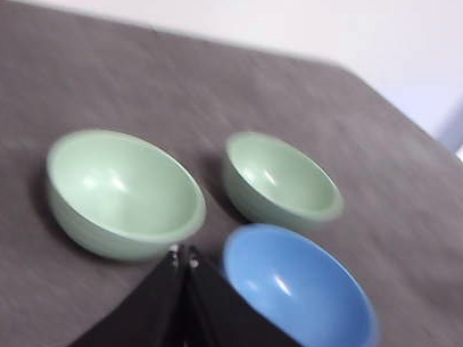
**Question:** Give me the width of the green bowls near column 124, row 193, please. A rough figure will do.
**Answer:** 14 centimeters.

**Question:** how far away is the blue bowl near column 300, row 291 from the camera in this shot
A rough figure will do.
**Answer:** 48 centimeters.

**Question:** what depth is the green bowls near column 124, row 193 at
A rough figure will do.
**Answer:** 49 centimeters.

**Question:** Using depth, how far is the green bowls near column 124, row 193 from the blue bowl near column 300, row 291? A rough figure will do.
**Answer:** 19 centimeters.

